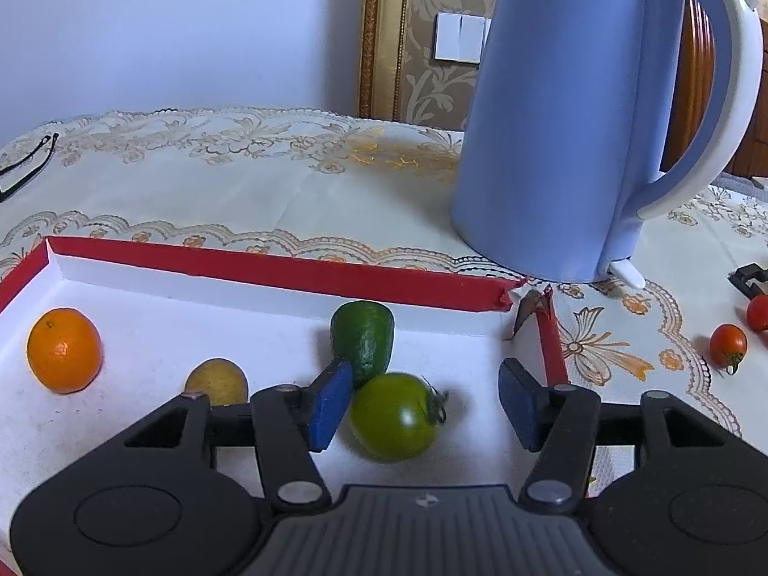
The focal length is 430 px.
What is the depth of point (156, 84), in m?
0.748
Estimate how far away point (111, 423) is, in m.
0.150
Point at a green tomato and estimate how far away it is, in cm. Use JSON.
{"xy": [397, 411], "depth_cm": 13.8}
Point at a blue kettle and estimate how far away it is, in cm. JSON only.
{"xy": [558, 180], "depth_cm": 24.4}
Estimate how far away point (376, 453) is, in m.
0.145
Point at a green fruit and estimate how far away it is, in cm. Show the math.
Pixel: (362, 324)
Edges: (332, 345), (392, 345)
Size in the image = 392 − 332 = 60 px
Actual size ≈ 2.7 cm
Depth = focal length × actual size / size in the image = 430 × 2.7 / 60 = 19.4 cm
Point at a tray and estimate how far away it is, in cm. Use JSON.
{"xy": [167, 308], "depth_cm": 21.4}
